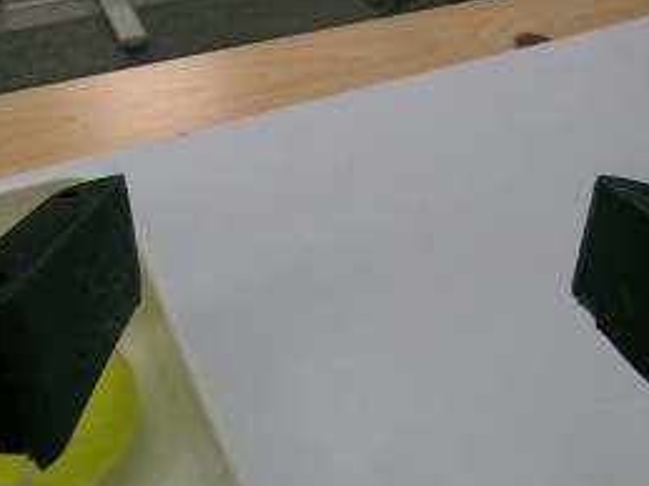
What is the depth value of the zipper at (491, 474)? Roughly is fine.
no zipper visible

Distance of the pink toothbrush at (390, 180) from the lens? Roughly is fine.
not in frame

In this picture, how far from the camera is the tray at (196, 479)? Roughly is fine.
221 millimeters

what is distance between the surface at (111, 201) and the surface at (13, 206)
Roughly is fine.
130 millimeters

